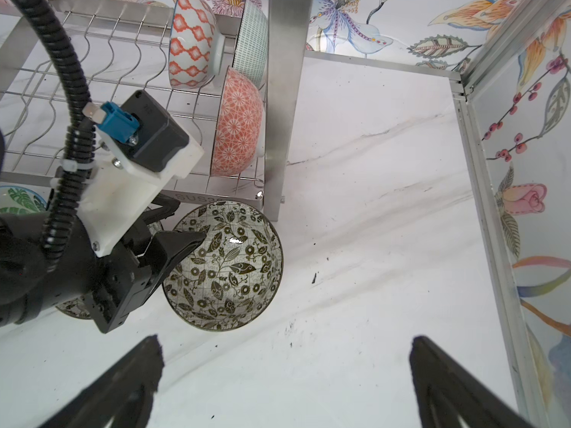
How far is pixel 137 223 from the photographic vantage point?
7.44 inches

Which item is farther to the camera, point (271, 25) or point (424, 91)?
point (424, 91)

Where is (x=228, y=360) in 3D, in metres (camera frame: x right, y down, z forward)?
(-0.064, 0.154, 0.291)

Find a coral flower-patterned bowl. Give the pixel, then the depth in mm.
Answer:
(236, 123), 248 mm

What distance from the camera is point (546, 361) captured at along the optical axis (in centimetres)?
34.8

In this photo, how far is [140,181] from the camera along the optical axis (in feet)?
0.523

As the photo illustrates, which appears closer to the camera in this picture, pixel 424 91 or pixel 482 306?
pixel 482 306

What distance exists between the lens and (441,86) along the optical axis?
0.461 m

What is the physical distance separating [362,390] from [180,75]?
1.354 feet

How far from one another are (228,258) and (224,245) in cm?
1.5

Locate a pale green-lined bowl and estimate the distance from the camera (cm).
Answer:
(254, 36), 29.7 cm

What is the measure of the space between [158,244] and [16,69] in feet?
1.242

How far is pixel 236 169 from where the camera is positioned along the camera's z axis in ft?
0.932

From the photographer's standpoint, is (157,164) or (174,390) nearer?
(157,164)

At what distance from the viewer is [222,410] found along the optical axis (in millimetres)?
276

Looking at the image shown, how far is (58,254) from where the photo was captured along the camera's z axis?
0.447 ft

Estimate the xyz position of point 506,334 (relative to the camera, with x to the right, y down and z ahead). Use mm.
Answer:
(276, 141, 326)

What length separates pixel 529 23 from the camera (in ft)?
1.282

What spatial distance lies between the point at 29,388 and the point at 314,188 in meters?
0.382
